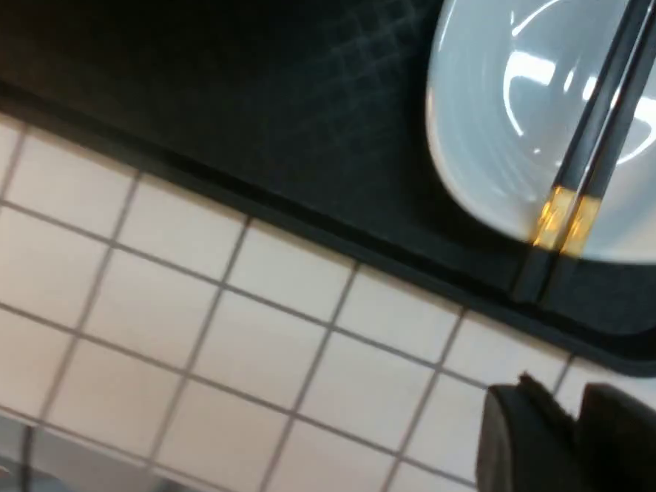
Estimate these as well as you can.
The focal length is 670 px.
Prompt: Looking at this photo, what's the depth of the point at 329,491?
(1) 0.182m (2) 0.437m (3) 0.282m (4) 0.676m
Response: (3)

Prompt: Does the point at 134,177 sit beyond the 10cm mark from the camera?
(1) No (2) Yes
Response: (2)

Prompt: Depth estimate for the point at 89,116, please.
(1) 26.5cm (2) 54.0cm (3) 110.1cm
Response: (1)

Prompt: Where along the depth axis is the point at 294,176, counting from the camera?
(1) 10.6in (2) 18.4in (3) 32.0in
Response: (1)

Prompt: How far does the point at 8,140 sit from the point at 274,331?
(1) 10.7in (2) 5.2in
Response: (2)

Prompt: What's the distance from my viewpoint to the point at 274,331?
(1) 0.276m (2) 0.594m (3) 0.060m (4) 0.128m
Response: (1)

